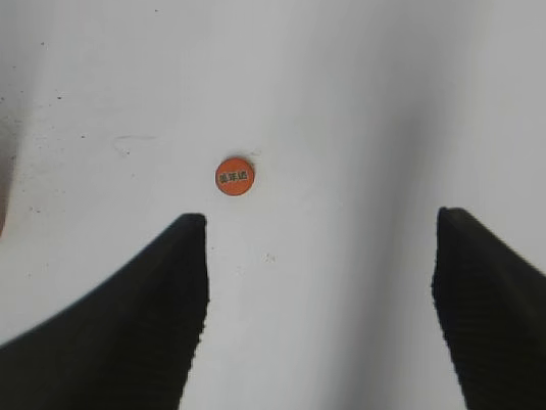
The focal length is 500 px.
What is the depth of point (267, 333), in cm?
38.9
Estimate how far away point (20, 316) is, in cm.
38.1
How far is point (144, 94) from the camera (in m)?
0.384
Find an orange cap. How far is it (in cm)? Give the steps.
Location: (235, 175)
Opposite edges: (221, 190), (249, 162)
Apparent span = √((249 − 221)² + (190 − 162)²) = 40 px
Actual span ≈ 3.0 cm
Distance from the camera = focal length × actual span ÷ apparent span = 500 × 3.0 ÷ 40 = 37.5 cm
